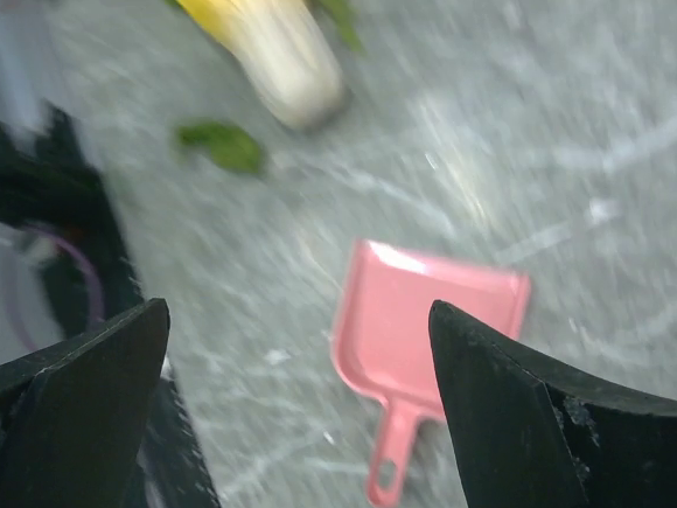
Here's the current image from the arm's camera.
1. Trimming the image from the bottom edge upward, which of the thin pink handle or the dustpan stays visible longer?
the dustpan
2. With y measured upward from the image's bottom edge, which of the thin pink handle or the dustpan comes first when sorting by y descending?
the dustpan
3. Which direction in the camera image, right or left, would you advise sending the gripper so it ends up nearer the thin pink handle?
right
